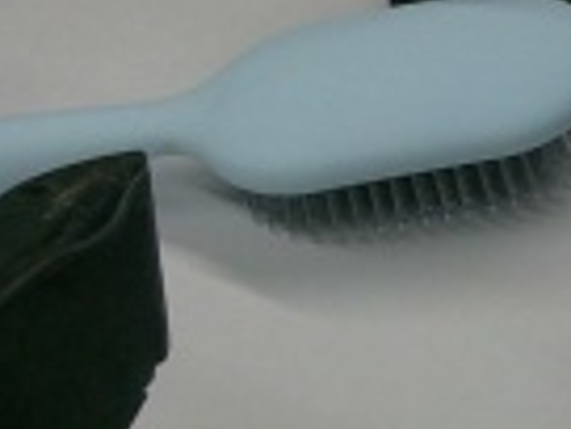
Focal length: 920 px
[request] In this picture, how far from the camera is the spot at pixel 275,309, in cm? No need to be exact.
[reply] About 25 cm.
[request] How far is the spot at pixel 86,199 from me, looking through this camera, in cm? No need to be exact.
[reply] About 8 cm.
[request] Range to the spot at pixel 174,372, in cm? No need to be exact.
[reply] About 24 cm.
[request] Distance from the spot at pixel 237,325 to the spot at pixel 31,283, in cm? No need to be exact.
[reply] About 18 cm.
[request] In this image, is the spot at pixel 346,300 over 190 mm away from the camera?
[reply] Yep.
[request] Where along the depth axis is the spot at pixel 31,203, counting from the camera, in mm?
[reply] About 80 mm.
